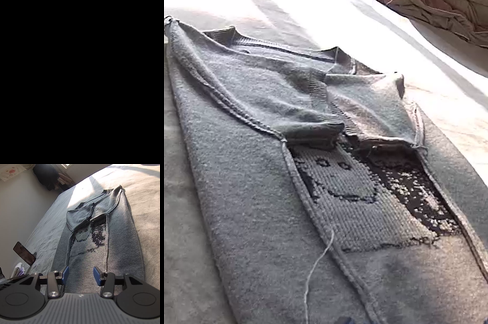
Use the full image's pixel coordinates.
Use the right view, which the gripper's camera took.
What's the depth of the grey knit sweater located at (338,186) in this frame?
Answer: approx. 31.5 cm
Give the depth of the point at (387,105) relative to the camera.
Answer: approx. 46.8 cm
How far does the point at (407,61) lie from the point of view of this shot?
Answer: approx. 68.4 cm
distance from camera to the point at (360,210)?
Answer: approx. 30.0 cm
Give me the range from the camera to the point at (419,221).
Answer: approx. 31.6 cm
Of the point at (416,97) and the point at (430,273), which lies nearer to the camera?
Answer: the point at (430,273)
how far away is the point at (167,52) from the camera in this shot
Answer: approx. 38.6 cm
